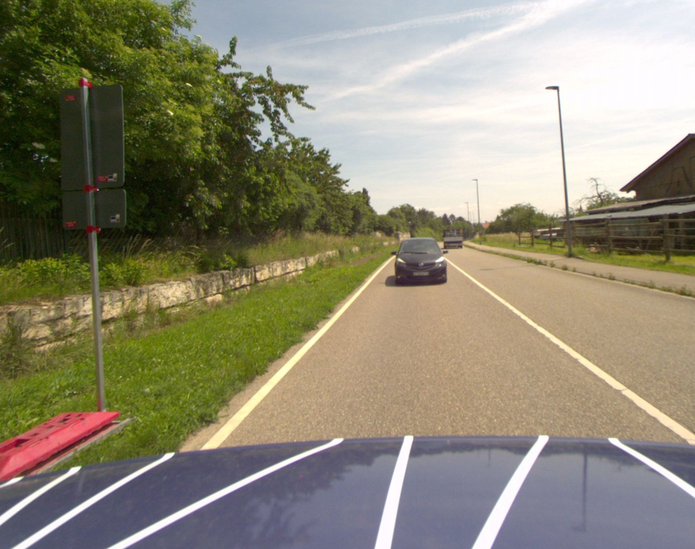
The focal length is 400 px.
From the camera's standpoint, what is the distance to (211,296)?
413 inches

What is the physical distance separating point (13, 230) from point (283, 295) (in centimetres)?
624

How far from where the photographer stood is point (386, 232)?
68715mm

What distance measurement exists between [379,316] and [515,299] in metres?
3.47

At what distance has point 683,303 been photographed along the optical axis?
24.1ft

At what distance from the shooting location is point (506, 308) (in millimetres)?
8354

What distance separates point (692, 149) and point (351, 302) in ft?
83.6

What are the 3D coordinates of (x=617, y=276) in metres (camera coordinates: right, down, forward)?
(8.53, 0.09, 11.45)

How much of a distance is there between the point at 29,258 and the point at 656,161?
1296 inches

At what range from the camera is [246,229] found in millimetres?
15866

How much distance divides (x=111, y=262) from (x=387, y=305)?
5.99m

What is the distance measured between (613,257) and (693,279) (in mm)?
6390

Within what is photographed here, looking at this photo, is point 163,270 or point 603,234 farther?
point 603,234

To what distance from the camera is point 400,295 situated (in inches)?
447

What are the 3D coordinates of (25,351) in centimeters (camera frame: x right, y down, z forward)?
(-396, 93, 585)

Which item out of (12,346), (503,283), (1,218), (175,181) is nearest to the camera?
(12,346)

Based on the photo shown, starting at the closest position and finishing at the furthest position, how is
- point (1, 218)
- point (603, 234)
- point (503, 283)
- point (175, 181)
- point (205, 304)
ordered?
point (1, 218)
point (205, 304)
point (175, 181)
point (503, 283)
point (603, 234)

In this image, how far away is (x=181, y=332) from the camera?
871 centimetres

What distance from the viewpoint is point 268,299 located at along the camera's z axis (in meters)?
12.1

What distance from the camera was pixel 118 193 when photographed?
411 inches

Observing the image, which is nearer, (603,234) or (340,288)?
(340,288)

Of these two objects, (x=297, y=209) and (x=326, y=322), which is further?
(x=297, y=209)

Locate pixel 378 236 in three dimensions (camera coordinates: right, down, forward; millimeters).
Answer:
(4490, -5155, 53411)
